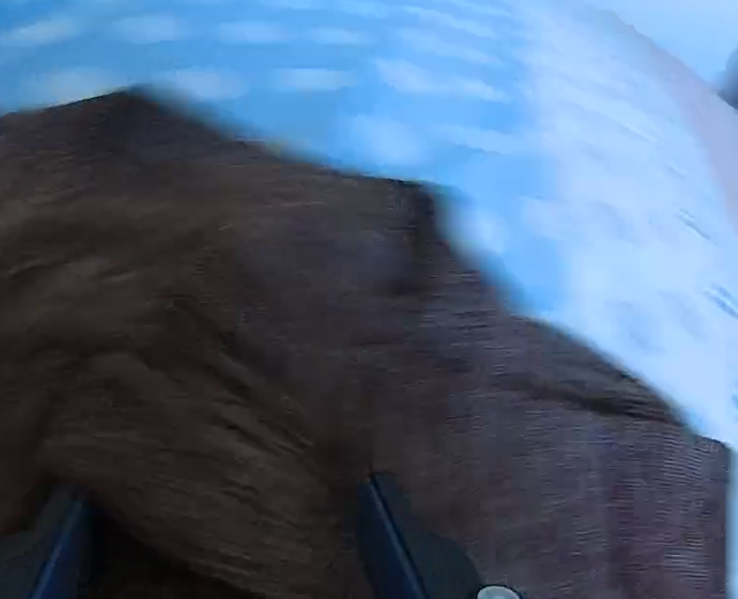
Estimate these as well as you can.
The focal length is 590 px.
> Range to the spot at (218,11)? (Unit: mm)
It's about 301 millimetres away.
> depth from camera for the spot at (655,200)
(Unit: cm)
Roughly 34.6 centimetres.
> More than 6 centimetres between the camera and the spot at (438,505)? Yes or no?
yes
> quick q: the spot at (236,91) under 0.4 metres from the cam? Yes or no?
yes
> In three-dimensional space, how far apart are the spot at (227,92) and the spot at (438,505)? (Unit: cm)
Roughly 19.2 centimetres.
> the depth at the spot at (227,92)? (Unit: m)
Roughly 0.242 metres from the viewpoint.
